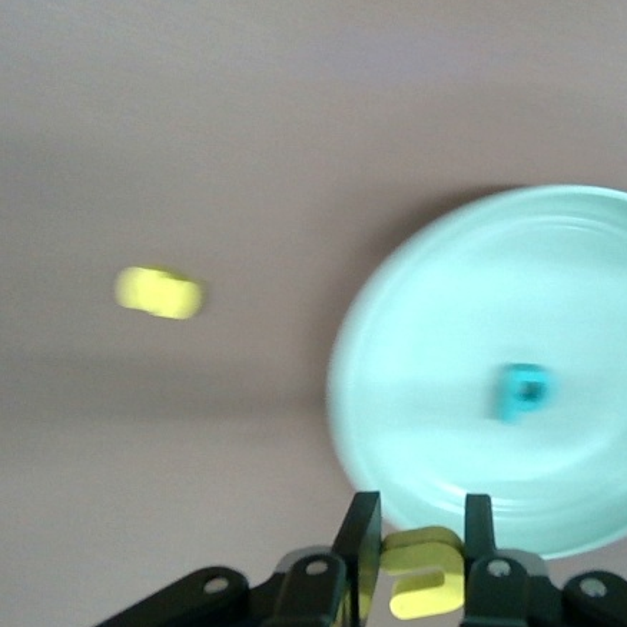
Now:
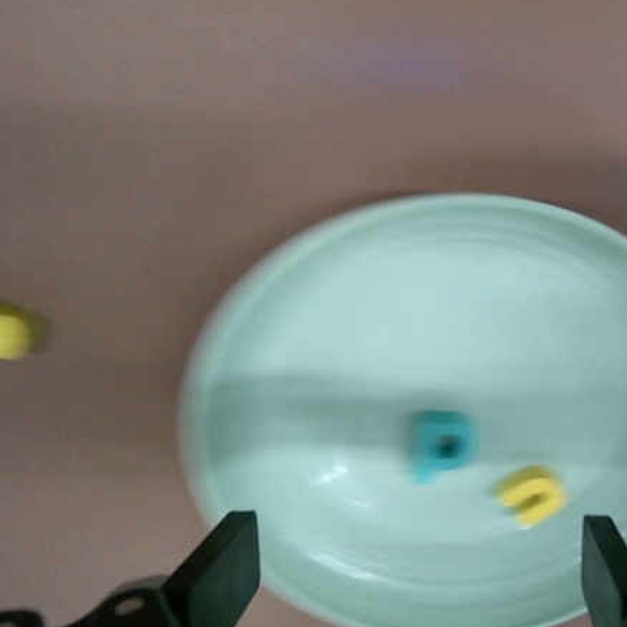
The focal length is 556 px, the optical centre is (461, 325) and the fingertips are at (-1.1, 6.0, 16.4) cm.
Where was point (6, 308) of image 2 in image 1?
[183, 275]
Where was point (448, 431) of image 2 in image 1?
[531, 379]
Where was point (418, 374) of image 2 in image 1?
[512, 332]
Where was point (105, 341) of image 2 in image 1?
[259, 305]
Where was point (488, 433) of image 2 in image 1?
[561, 383]
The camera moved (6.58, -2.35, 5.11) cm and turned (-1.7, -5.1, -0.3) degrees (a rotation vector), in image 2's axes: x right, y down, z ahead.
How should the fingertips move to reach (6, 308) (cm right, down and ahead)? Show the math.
Match in image 1: (183, 275)
Lens distortion: small
Without the rotation = (183, 275) rotated by (1.7, 5.1, 0.3) degrees = (242, 259)
Disparity in x = 242 − 6 = 236 px
Pixels from centre = 242 − 461 = -219 px
Depth = (focal length × move right − pixels from centre × move ahead) ÷ disparity = (556 × 6.58 − (-219) × 5.11) ÷ 236 = (3658.48 − (-1119.09)) ÷ 236 = 4777.57 ÷ 236 = 20.2 cm
Right of the camera ≈ -16.7 cm
Down from the camera ≈ -0.6 cm
From the fingertips = (right, down, depth) − fingertips = (-16.7, -0.6, 20.2) − (-1.1, 6.0, 16.4) = (-15.6, -6.6, 3.8) cm
Between the fingers? no
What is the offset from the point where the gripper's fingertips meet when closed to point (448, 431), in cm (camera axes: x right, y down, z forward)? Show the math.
Match in image 1: (531, 379)
Lens distortion: small
Without the rotation = (531, 379) rotated by (1.7, 5.1, 0.3) degrees = (581, 364)
Disparity in x = 581 − 448 = 133 px
Pixels from centre = 581 − 461 = 120 px
Depth = (focal length × move right − pixels from centre × move ahead) ÷ disparity = (556 × 6.58 − 120 × 5.11) ÷ 133 = (3658.48 − 613.2) ÷ 133 = 3045.28 ÷ 133 = 22.9 cm
Right of the camera = (x − centre x) × depth ÷ focal length = (448 − 461) × 22.9 ÷ 556 = -0.5 cm
Down from the camera = (y − centre y) × depth ÷ focal length = (431 − 325) × 22.9 ÷ 556 = 4.4 cm
From the fingertips = (right, down, depth) − fingertips = (-0.5, 4.4, 22.9) − (-1.1, 6.0, 16.4) = (0.6, -1.6, 6.5) cm
Between the fingers? no
